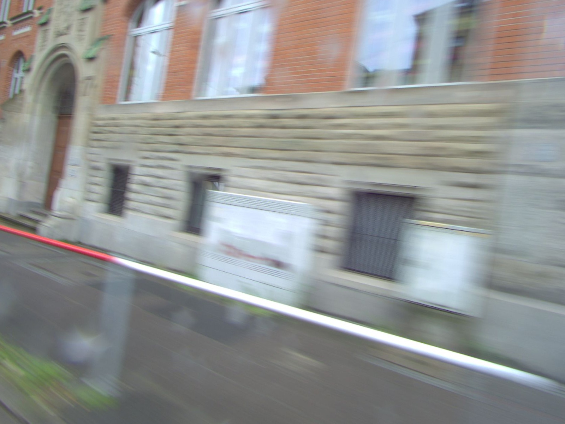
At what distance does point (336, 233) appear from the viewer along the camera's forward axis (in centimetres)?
534

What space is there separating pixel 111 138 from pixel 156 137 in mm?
1718

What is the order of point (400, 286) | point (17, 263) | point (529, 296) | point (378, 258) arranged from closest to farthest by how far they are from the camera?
point (529, 296) → point (400, 286) → point (378, 258) → point (17, 263)

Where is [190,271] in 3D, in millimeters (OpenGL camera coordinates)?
(-1791, -1120, -6835)

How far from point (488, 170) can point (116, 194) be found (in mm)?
8345

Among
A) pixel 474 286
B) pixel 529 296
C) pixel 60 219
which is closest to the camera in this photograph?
pixel 529 296

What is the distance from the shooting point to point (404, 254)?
505cm

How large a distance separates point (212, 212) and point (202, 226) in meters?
1.33

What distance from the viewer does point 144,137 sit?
27.0 ft

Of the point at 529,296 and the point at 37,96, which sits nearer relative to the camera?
the point at 529,296

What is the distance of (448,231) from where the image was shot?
13.3 ft

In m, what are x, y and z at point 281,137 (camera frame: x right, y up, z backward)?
(0.00, 1.24, -6.08)

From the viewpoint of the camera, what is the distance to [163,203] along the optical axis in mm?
7591

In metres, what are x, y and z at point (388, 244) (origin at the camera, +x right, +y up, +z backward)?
(1.60, -0.47, -5.17)

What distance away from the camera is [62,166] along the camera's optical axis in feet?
37.4

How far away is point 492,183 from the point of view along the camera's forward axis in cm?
420

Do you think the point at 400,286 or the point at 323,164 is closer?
the point at 400,286

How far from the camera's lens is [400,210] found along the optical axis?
511 centimetres

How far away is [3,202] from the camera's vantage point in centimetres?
1158

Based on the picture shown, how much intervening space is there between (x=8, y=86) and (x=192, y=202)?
14409 millimetres

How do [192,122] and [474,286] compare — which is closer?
[474,286]

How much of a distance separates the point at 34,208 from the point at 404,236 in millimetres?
11953

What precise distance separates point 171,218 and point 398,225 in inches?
183
